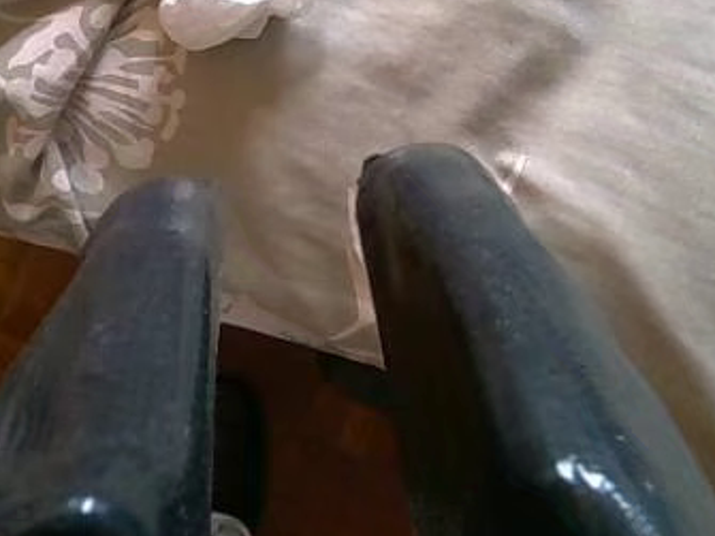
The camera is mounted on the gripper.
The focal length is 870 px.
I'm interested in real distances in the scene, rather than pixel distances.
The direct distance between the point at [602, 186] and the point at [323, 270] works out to 7.3 cm.
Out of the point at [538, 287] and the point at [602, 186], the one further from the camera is the point at [602, 186].
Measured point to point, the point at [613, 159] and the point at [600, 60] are 2.4 cm apart.
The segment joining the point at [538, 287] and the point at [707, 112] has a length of 15.7 cm.
